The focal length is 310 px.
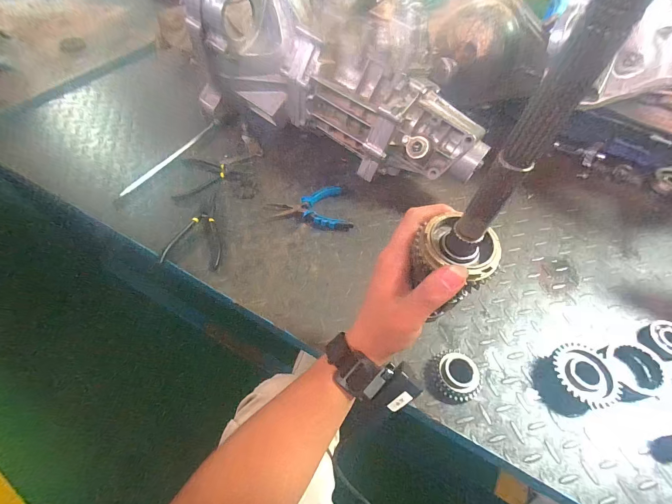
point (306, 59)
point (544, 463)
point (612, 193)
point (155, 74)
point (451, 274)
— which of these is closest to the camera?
point (451, 274)

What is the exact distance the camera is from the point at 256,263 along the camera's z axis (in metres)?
0.513

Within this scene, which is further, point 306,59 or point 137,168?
point 137,168

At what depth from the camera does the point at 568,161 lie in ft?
2.145

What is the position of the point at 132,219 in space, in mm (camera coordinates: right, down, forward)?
(-349, -56, 534)

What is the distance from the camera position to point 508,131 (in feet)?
2.248

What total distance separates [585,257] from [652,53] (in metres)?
0.324

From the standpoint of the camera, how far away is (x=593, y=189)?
62.3 cm

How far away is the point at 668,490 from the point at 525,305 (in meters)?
0.241

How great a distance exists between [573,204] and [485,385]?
0.438 meters

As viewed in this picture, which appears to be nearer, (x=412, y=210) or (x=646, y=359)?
(x=412, y=210)

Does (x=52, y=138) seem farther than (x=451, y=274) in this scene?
Yes

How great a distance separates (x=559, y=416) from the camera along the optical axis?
15.36 inches

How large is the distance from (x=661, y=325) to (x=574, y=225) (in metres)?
0.200

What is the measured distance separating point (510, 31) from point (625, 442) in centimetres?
68.3

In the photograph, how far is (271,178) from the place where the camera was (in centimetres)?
61.5

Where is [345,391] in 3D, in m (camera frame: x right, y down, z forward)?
(0.009, 0.129, 0.288)

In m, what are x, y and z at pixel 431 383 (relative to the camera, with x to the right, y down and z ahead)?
(0.125, 0.173, 0.408)

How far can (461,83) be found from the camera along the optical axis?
0.670 meters

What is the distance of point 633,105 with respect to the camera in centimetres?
55.6

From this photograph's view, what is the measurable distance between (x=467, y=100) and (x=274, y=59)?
0.421m

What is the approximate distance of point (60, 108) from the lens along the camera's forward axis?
69.6 centimetres

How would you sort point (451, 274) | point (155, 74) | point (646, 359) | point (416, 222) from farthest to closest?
point (155, 74)
point (646, 359)
point (416, 222)
point (451, 274)
